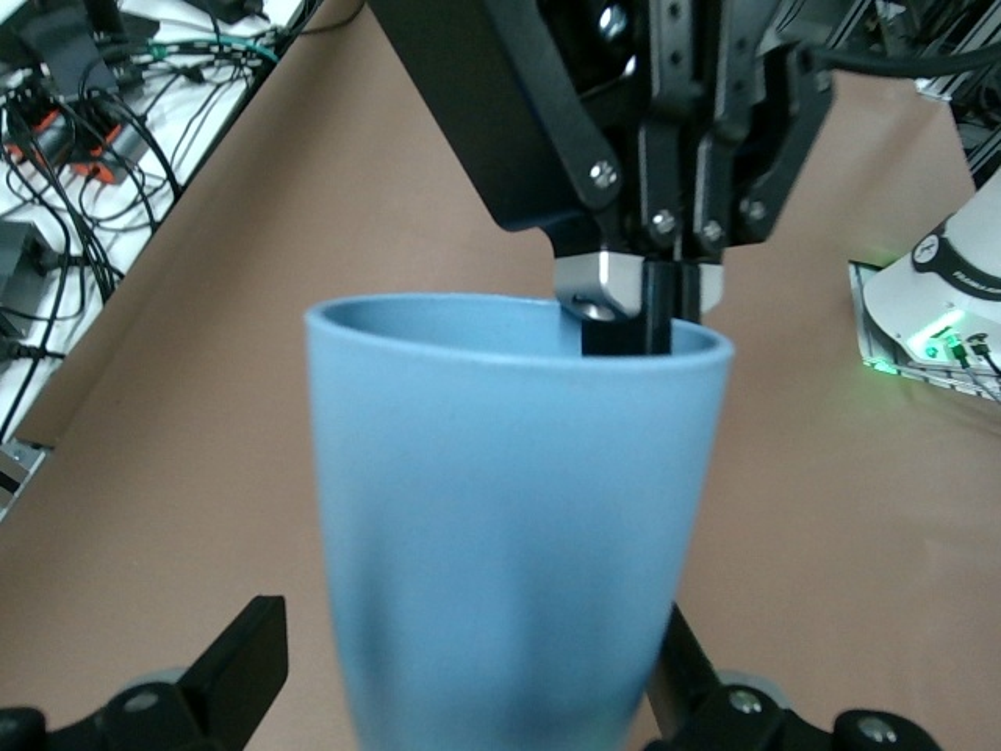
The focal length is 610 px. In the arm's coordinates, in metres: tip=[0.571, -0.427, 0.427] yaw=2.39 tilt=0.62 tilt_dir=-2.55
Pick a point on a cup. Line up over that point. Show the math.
Cup: pixel (501, 534)
Going straight down, the gripper lands at: (467, 611)
Gap right in the picture ≈ -0.001 m
Gap up in the picture ≈ 0.002 m
Picture right, in the arm's axes = (cos(yaw), sin(yaw)) = (cos(2.39), sin(2.39)) = (-0.731, 0.683)
Picture up, in the arm's axes = (-sin(yaw), cos(yaw)) = (-0.683, -0.731)
Move = gap right × picture right + gap up × picture up = -0.001 × (-0.731, 0.683) + 0.002 × (-0.683, -0.731) = (-0.001, -0.002) m
New position = tip + move = (0.571, -0.427) + (-0.001, -0.002) = (0.570, -0.429) m
Distance to move = √((-0.001)² + (-0.002)²) = 0.002 m
Lined up before the move (within 0.02 m)? 0.002 < 0.02, so yes
